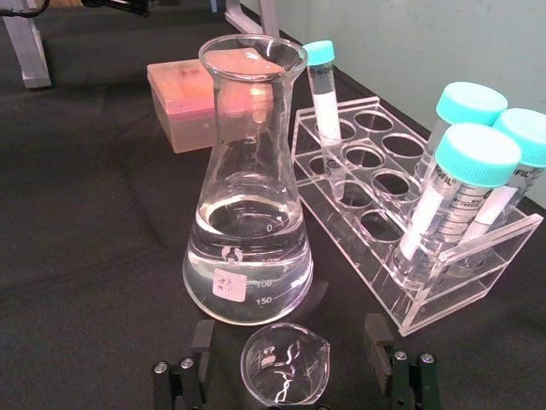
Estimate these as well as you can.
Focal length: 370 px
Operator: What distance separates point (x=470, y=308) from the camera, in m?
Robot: 0.243 metres
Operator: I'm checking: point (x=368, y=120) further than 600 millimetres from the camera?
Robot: no
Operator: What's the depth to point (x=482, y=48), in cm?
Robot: 59.0 centimetres
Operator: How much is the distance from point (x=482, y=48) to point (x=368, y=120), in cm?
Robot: 43.2 centimetres
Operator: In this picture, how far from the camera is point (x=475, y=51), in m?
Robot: 0.601 metres
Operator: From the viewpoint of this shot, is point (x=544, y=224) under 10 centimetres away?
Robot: no
